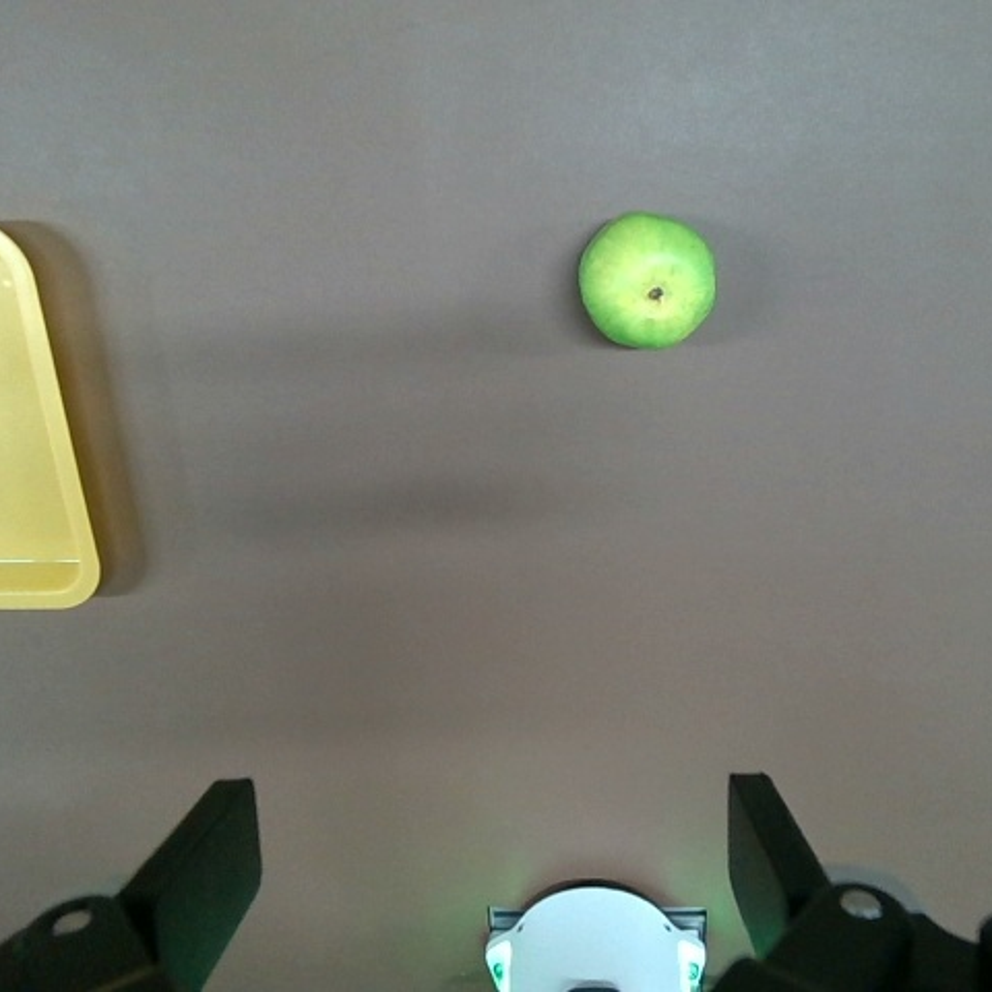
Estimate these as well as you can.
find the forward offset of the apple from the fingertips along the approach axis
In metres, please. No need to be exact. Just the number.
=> 0.29
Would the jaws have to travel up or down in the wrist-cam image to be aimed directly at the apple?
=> up
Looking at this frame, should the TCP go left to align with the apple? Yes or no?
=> no
